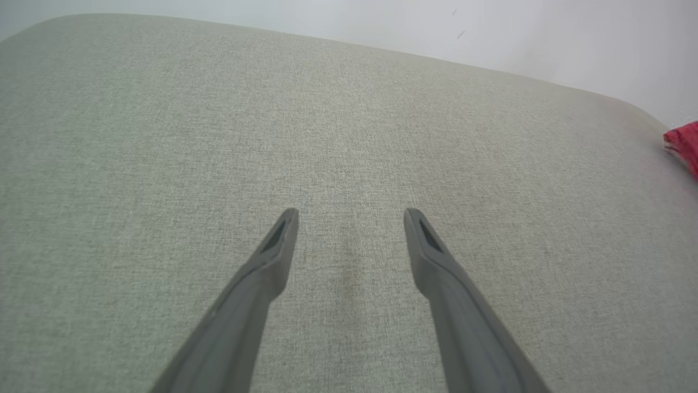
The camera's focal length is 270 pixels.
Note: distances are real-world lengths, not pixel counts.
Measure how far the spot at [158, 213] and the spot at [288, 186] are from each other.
7.4cm
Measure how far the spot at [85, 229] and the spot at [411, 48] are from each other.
57.7cm
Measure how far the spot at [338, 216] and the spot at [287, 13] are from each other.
46.1cm
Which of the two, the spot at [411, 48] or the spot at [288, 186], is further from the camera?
The spot at [411, 48]
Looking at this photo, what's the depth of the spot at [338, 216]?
16.6cm
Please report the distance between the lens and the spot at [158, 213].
14.7cm
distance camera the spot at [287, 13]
46.8cm
